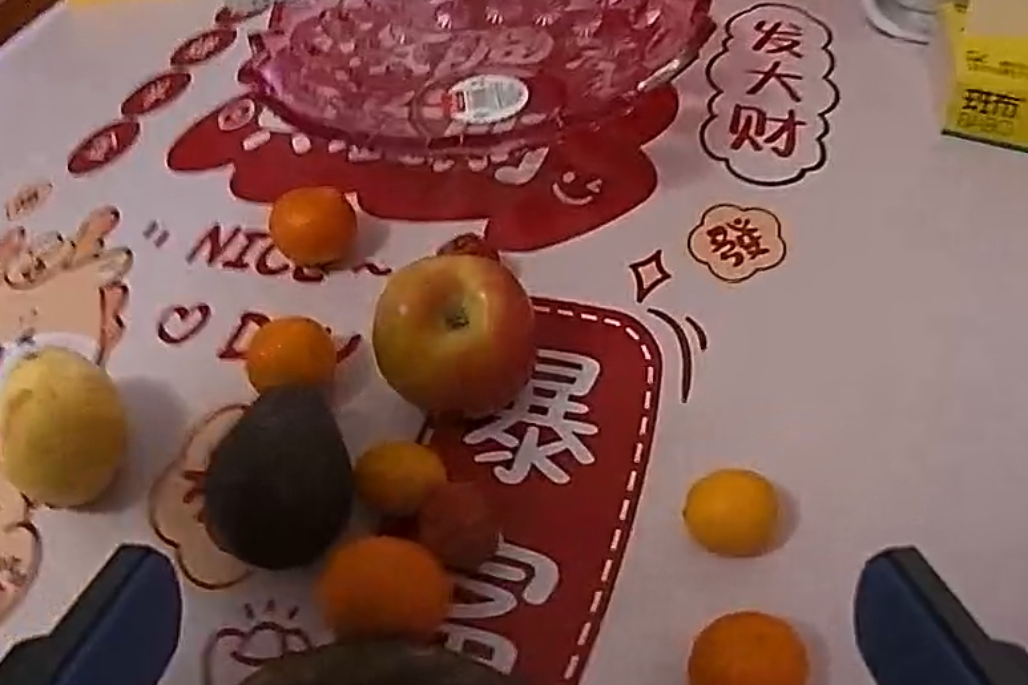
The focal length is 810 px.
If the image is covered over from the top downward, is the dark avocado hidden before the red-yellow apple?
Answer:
no
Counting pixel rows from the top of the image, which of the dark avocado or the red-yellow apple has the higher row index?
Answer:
the dark avocado
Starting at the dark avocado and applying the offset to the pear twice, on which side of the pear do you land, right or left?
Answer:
left
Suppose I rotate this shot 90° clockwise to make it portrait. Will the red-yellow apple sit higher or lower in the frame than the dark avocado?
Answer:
lower
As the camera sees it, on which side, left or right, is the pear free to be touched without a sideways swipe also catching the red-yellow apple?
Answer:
left
